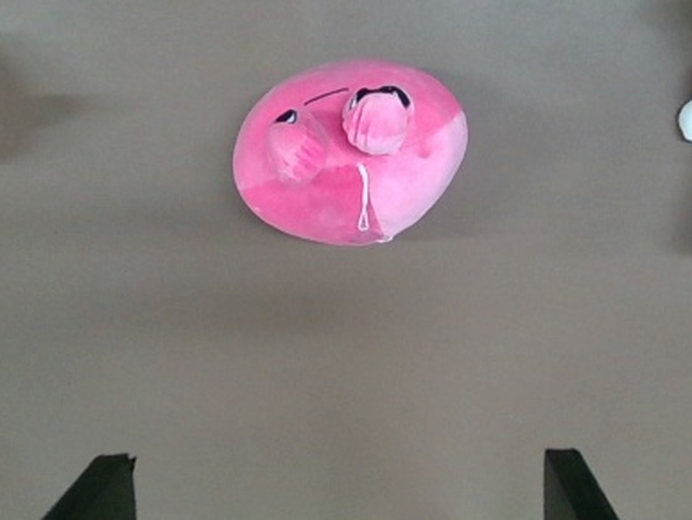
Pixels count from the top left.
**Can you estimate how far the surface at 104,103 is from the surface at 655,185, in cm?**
51.4 centimetres

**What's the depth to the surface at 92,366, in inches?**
28.3 inches

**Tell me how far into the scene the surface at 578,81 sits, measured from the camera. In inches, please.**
23.6 inches

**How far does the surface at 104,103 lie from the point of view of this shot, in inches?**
25.5 inches

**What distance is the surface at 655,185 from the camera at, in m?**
0.617 metres

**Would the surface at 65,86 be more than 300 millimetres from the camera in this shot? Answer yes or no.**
yes

